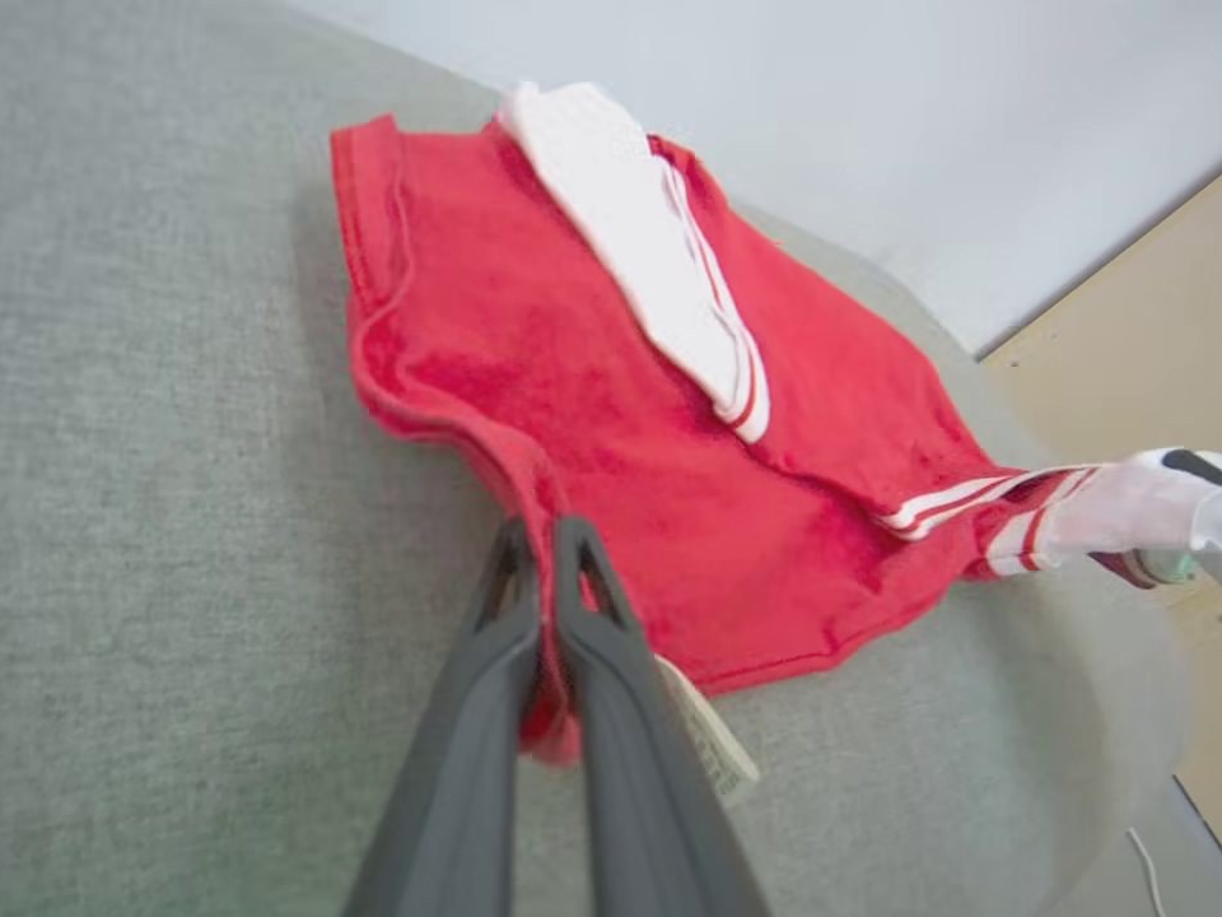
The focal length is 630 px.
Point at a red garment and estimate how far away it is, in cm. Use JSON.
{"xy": [507, 367], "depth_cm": 15.9}
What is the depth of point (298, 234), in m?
0.17
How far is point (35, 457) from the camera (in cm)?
10.8
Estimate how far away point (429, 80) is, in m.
0.27
